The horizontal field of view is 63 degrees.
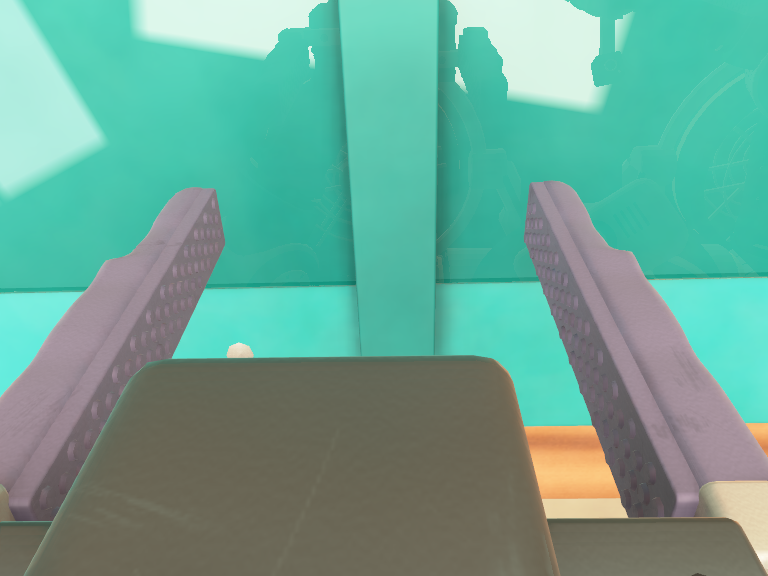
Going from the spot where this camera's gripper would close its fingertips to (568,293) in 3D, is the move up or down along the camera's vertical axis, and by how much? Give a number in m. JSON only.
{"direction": "down", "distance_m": 0.021}

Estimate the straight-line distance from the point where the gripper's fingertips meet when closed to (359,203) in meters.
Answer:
0.05

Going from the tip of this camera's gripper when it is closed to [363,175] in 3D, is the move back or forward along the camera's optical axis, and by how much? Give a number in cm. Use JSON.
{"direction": "forward", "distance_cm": 4.5}

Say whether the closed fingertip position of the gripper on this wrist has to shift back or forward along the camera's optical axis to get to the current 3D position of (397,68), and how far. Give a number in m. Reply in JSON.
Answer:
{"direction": "forward", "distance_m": 0.026}

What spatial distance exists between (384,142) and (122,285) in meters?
0.11

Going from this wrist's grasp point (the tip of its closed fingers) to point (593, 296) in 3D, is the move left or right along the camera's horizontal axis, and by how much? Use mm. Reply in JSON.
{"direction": "right", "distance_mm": 42}

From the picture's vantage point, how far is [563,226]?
14.0cm

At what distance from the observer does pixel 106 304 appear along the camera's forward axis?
4.57 inches

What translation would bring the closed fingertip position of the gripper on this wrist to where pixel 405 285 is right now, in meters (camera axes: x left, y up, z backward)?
(-0.011, -0.019, -0.068)

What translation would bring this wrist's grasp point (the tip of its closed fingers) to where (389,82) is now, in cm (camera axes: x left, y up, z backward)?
(-0.5, 4.4, -2.9)

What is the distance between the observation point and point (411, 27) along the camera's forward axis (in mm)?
188

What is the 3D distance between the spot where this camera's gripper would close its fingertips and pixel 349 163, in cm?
4.9

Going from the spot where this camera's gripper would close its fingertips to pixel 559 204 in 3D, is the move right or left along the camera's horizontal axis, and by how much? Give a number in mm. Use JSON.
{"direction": "right", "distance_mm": 44}

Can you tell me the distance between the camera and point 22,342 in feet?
0.86

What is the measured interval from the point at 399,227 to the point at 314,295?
0.156 feet

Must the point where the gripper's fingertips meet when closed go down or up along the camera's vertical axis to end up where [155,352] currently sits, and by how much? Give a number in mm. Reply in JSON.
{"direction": "down", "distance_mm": 32}

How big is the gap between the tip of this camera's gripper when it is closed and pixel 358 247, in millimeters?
60

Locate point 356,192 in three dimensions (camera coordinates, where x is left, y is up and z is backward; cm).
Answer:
(0.9, 3.3, -21.6)

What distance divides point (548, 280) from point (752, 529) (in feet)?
0.25

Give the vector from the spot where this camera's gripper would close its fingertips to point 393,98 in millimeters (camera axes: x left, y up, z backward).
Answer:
(-6, 40, -31)
